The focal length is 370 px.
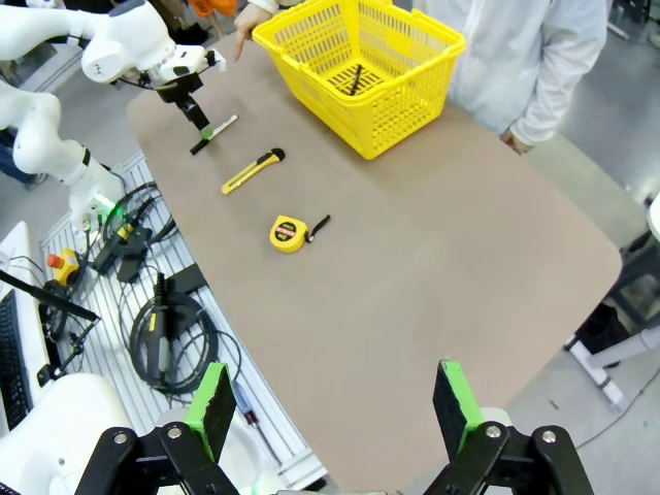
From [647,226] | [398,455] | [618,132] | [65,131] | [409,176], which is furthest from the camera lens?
[65,131]

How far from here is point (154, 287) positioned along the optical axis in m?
0.791

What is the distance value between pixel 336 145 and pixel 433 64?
0.262 meters

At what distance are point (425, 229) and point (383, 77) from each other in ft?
1.289

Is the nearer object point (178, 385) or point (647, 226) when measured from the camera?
point (178, 385)

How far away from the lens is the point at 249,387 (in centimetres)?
68.9

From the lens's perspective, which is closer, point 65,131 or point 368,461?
point 368,461

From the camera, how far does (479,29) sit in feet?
1.915

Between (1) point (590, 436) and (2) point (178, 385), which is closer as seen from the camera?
(2) point (178, 385)

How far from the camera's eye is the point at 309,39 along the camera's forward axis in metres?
0.719

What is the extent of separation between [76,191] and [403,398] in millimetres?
953

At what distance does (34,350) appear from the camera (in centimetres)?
75.2

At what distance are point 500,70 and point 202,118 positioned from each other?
24.57 inches

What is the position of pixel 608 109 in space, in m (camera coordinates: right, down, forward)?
(1.694, -0.884, 1.698)

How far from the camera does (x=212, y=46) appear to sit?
998 millimetres

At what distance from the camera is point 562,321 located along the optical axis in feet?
1.614

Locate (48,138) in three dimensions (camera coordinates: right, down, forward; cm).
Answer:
(-65.1, -27.1, 66.4)

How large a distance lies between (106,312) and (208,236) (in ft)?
1.368

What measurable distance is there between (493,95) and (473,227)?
340 millimetres

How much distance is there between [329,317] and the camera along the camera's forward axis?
1.870ft

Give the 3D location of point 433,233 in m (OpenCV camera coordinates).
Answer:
(0.169, -0.036, 0.596)

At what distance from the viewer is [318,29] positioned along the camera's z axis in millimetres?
711

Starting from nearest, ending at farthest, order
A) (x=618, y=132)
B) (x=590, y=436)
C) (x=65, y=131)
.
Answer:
(x=590, y=436) → (x=618, y=132) → (x=65, y=131)
